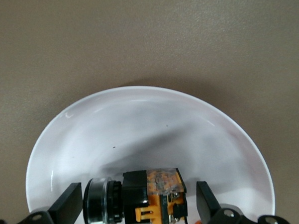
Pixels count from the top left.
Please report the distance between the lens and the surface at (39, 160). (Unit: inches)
Around 5.8 in
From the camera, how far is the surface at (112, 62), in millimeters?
Around 141 mm
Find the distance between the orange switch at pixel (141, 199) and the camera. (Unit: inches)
Around 4.9 in
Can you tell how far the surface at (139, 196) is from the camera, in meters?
Around 0.125 m
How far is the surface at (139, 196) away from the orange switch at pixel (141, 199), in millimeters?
Around 2 mm
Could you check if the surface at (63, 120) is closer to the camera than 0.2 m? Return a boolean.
True
